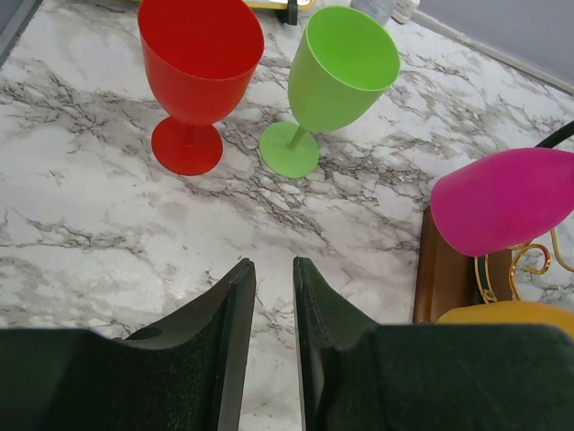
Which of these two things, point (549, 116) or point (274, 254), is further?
point (549, 116)

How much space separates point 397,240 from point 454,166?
162 mm

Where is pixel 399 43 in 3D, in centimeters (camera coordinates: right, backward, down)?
(17.7, -56.3, -27.0)

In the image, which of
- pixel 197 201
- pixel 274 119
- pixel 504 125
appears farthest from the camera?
pixel 504 125

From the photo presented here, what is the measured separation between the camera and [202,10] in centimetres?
26.5

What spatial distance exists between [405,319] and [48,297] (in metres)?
0.36

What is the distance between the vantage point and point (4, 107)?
34.7 cm

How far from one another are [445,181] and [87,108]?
1.189ft

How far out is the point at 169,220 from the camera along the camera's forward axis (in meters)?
0.36

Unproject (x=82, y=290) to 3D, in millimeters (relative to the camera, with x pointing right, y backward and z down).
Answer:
(-181, -316, 66)

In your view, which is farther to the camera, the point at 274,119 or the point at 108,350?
the point at 274,119

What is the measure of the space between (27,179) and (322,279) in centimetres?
33.6

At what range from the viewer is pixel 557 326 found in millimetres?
221

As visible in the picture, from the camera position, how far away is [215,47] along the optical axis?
286 mm

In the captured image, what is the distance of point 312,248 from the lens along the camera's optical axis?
1.307ft

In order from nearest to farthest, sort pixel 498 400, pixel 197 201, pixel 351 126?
pixel 498 400 → pixel 197 201 → pixel 351 126

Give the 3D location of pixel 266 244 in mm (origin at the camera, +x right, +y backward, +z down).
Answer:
(-22, -383, 31)

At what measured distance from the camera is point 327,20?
29.6cm

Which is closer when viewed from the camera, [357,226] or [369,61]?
[369,61]

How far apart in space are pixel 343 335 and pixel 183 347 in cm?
3.1

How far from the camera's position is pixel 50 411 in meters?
0.03

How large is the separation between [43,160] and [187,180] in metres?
0.13

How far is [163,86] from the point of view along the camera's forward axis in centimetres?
25.0
